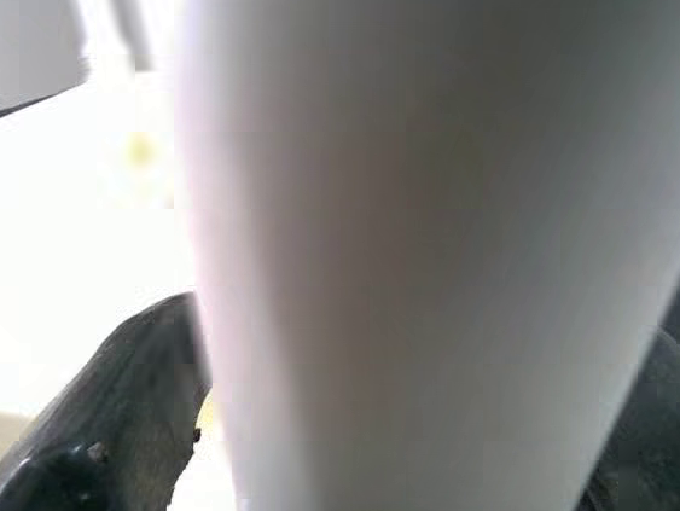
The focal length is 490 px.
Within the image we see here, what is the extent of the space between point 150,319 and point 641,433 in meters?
0.064

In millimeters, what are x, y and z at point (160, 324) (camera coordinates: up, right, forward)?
(-9, -24, 65)

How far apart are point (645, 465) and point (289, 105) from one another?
60 mm

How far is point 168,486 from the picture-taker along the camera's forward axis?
0.241 ft

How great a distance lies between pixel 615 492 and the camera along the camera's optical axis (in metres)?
0.063

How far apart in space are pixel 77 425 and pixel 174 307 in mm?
20

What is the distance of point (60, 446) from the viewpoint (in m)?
0.054

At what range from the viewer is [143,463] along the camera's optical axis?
66mm

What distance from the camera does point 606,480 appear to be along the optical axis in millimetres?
64

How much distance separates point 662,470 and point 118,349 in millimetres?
69

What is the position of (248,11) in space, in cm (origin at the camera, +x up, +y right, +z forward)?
(2.5, -0.9, 5.0)

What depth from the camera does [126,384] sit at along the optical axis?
0.063 metres

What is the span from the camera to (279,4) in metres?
0.048

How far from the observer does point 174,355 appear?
2.83 inches

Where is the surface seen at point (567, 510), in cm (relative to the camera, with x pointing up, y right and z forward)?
(-3.4, 3.1, 6.6)

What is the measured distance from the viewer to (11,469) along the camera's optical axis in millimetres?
52

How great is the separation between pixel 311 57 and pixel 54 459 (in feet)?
0.170
